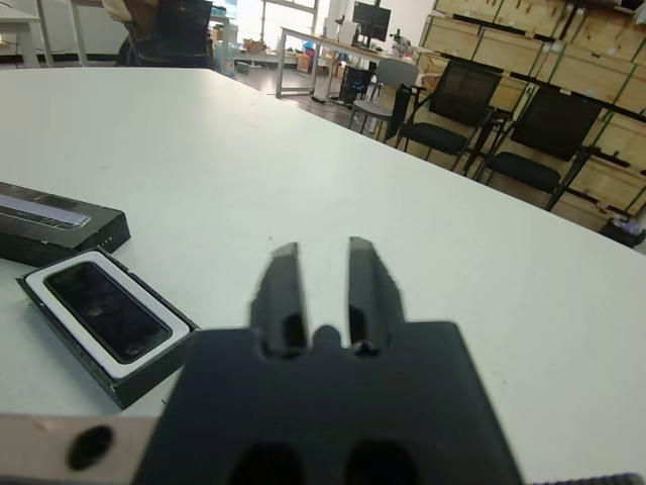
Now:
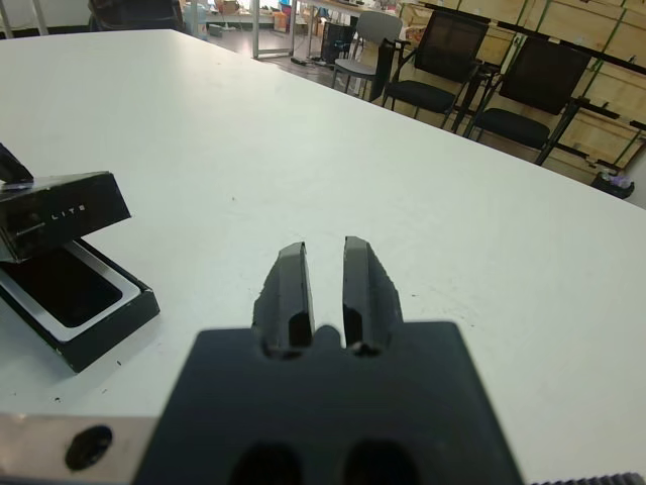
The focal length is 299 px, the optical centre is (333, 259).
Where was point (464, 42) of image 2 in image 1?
[478, 90]
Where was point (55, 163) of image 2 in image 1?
[102, 192]
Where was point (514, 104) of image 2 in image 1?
[525, 149]
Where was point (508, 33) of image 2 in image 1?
[520, 83]
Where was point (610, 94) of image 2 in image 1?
[620, 144]
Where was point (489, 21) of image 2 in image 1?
[502, 71]
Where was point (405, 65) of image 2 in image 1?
[420, 108]
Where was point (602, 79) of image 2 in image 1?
[612, 129]
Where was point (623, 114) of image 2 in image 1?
[633, 163]
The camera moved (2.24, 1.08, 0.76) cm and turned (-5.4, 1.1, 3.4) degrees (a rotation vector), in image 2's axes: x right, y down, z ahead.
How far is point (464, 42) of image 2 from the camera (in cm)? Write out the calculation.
Same point in image 1: (478, 90)
Lens distortion: small
With the camera's turn undone = (478, 90) rotated by (5.4, -1.1, -3.4) degrees = (468, 44)
Disparity in x = 468 − 464 = 4 px, too small to triangulate
Depth ≈ 213.2 cm
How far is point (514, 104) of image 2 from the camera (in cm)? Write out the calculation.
Same point in image 1: (525, 149)
Lens distortion: small
With the camera's turn undone = (525, 149) rotated by (5.4, -1.1, -3.4) degrees = (517, 106)
Disparity in x = 517 − 514 = 3 px, too small to triangulate
Depth ≈ 215.4 cm
